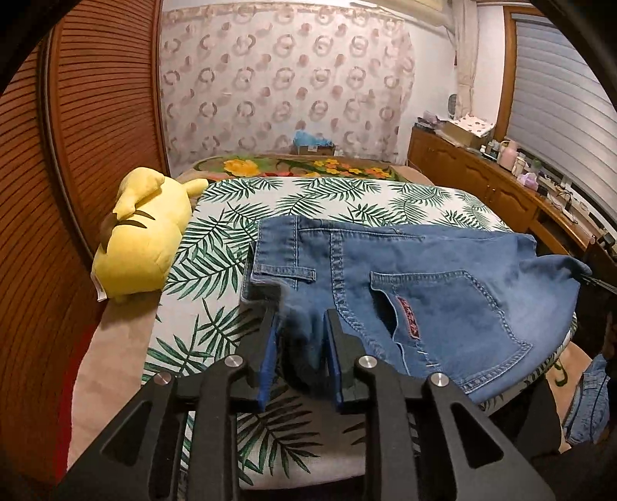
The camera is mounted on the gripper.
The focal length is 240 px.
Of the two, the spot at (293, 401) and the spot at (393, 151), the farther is the spot at (393, 151).
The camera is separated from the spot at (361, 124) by 184 cm.
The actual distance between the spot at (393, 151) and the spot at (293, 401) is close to 237 cm.
